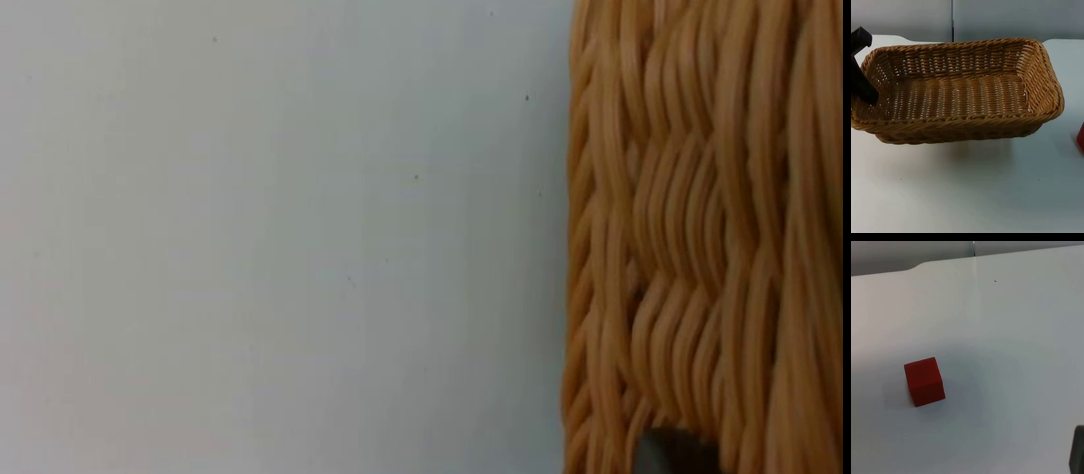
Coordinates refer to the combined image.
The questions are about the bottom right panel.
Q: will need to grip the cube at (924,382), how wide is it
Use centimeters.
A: 5.0 cm.
